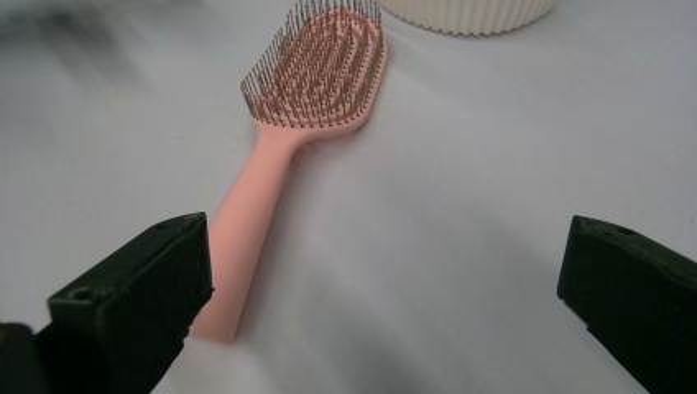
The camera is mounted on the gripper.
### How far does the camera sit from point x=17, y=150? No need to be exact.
9 inches.

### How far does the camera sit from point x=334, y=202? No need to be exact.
7 inches.

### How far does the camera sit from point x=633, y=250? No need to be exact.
3 inches.

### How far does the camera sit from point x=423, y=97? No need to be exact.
9 inches.

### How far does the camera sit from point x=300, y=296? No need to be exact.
6 inches.

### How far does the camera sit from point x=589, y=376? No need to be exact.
5 inches.

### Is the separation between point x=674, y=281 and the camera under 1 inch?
No.

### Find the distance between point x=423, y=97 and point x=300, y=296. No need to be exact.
5 inches.

